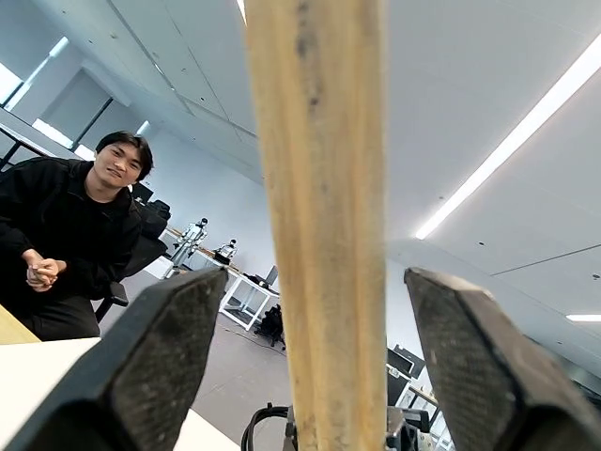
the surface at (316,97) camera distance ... 64 millimeters
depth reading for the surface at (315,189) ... 75 millimeters
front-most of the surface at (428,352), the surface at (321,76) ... the surface at (321,76)
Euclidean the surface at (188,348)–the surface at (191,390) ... 13 millimeters
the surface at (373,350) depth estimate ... 88 millimeters
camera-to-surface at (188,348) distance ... 72 millimeters
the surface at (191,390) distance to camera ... 76 millimeters
